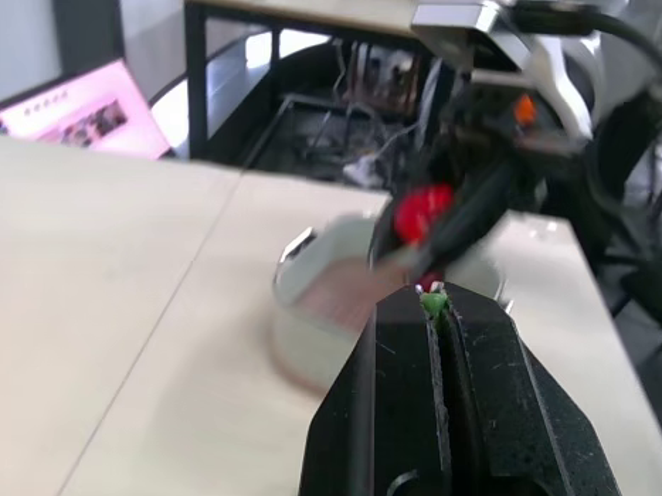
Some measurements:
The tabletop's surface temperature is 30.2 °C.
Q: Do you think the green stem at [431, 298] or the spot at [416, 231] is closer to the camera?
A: green stem at [431, 298]
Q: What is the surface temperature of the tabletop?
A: The tabletop's surface temperature is 30.2 °C.
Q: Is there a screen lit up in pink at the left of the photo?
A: Yes, a screen with a pink display is at the left.
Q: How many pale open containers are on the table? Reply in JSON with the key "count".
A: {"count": 1}
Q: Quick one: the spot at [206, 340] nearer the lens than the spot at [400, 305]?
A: no
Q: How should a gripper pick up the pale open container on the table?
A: Grip it gently by its rim or side wall and keep it level as it is lifted.
